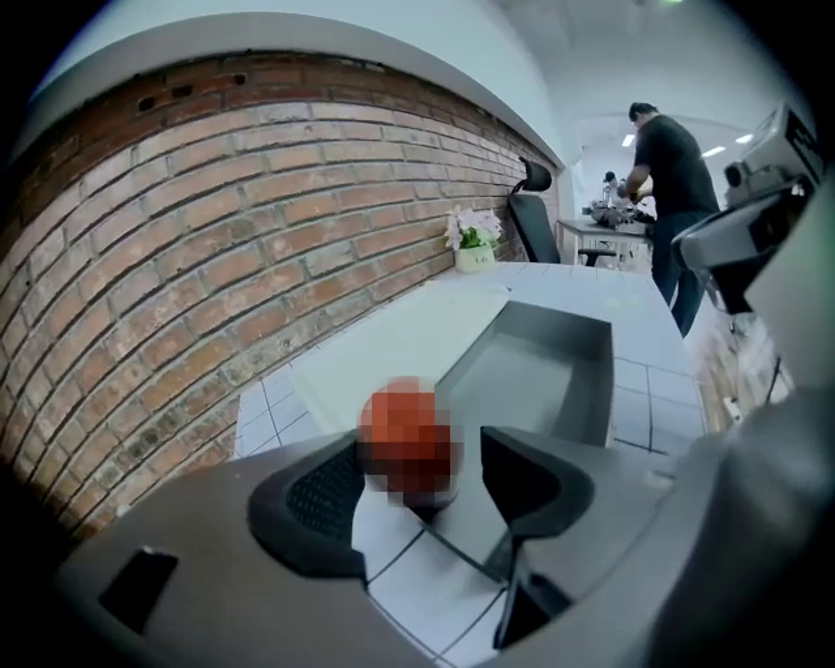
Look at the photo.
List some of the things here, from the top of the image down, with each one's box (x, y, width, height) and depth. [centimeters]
black office chair: [508, 158, 108, 108]; 86.6 cm
potted flower: [445, 206, 56, 67]; 51.0 cm
white board: [291, 282, 218, 151]; 19.9 cm
gray tray: [425, 301, 188, 280]; 20.7 cm

